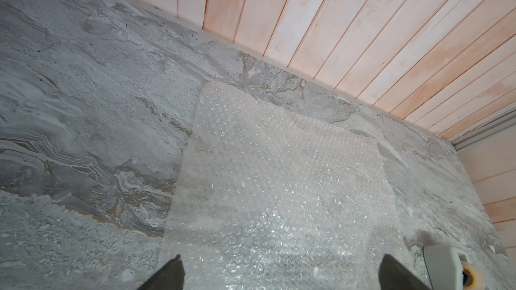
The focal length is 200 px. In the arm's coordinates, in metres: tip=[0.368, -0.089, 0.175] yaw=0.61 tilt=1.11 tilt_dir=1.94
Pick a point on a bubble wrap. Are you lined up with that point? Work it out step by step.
Bubble wrap: at (282, 231)
Going straight down, the gripper lands at: (217, 279)
Gap right in the picture ≈ 0.077 m
Gap up in the picture ≈ 0.053 m
Picture right, in the arm's axes = (cos(yaw), sin(yaw)) = (cos(0.61), sin(0.61)) = (0.820, 0.573)
Picture up, in the arm's axes = (-sin(yaw), cos(yaw)) = (-0.573, 0.820)
Move = gap right · picture right + gap up · picture up = 0.077 · (0.820, 0.573) + 0.053 · (-0.573, 0.820) = (0.033, 0.088) m
Goal = tip + move = (0.368, -0.089) + (0.033, 0.088) = (0.401, -0.001) m
Distance to move = √(0.033² + 0.088²) = 0.094 m
Lined up (within 0.02 m)? 0.094 ≥ 0.02, so no
